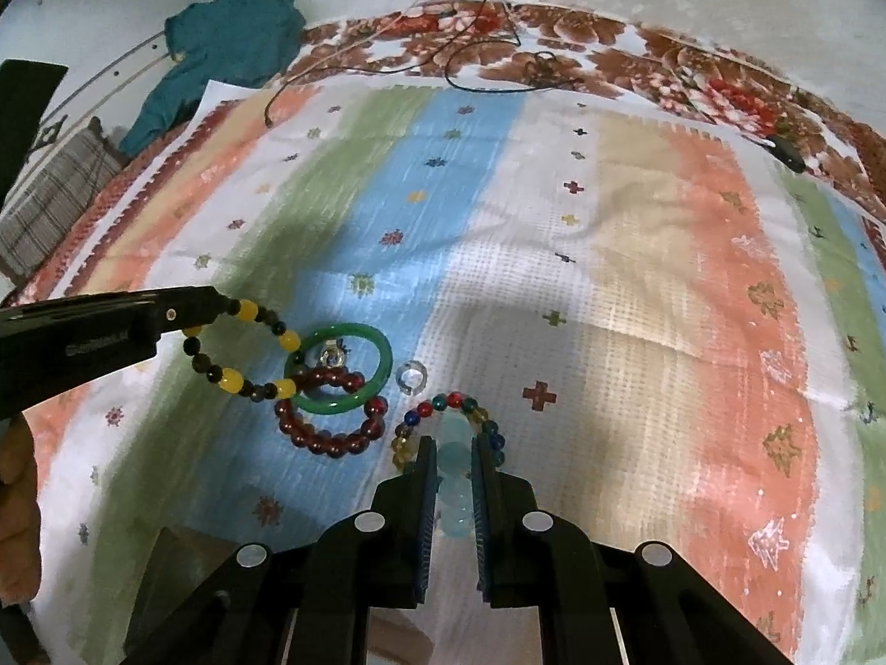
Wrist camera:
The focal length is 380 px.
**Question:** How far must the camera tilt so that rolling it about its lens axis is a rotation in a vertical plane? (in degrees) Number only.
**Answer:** 57

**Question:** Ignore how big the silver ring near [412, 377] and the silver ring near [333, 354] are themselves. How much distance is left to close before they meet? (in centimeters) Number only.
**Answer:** 4

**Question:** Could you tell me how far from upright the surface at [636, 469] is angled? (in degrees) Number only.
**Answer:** 90

